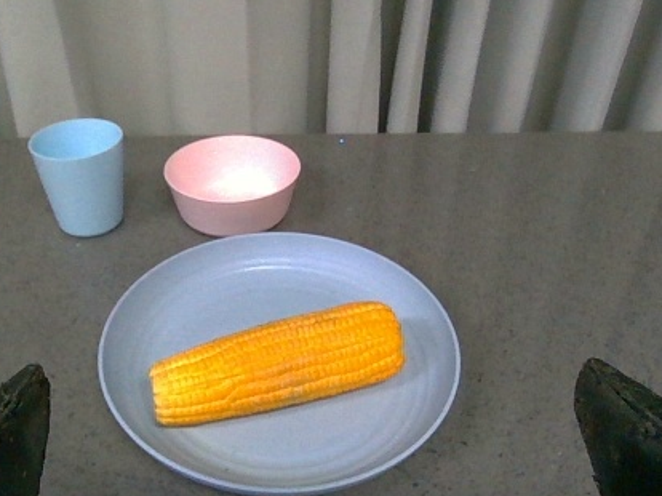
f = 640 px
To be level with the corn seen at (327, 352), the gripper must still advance 21.1 centimeters.
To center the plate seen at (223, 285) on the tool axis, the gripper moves 3.5 centimeters to the left and 20.1 centimeters down.
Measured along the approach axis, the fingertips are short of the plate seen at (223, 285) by 31.9 centimeters.
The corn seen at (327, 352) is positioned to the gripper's right.
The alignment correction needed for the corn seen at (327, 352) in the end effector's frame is 3.1 centimeters to the right and 17.4 centimeters down.
